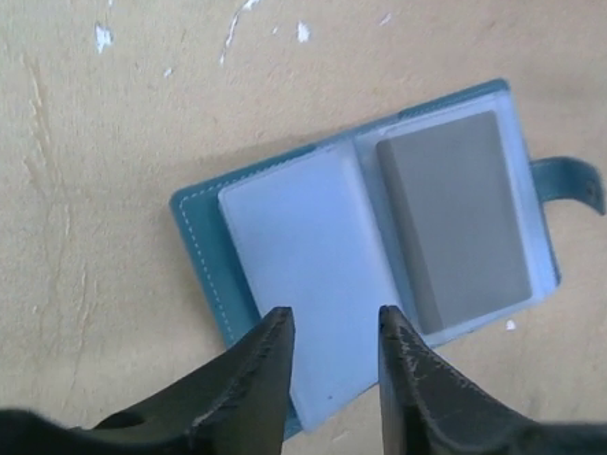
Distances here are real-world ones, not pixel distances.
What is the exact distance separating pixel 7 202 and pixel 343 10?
140 millimetres

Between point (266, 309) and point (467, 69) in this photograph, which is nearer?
point (266, 309)

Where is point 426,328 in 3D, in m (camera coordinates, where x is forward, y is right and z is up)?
(0.225, 0.053, -0.043)

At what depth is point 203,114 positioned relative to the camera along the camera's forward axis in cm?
20.0

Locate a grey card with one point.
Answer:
(454, 221)

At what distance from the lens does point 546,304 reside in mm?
256

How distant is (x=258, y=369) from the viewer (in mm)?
97

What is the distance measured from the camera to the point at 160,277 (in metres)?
0.200

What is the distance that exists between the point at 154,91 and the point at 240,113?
0.101 feet

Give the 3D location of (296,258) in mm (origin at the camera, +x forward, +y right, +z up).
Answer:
(205, -2, -12)

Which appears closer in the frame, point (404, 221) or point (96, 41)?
point (96, 41)

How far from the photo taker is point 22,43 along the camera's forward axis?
0.181 meters

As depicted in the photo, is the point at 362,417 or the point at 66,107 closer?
the point at 66,107

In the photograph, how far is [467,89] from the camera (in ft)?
0.762

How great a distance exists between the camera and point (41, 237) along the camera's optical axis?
0.188m

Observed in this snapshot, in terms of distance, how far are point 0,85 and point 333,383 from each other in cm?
15.5

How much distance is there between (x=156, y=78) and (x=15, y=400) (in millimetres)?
120

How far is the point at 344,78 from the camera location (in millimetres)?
215
